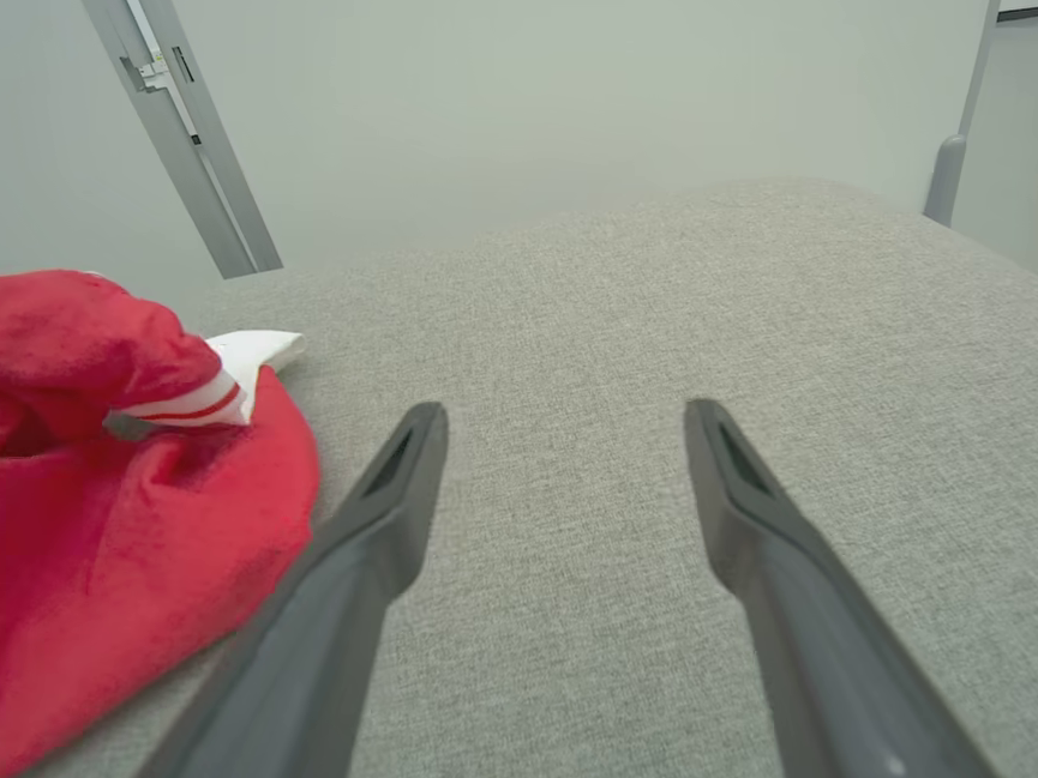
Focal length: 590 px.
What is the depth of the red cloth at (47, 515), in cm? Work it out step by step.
Real size ≈ 15.0 cm
Edge pixels: (47, 272), (47, 752)
Size in pixels = 752 - 272 = 480 px
Depth = focal length × real size / size in pixels = 590 × 15.0 / 480 = 18.4 cm
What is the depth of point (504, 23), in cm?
64.4
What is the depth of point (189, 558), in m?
0.18
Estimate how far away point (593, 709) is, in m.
0.17
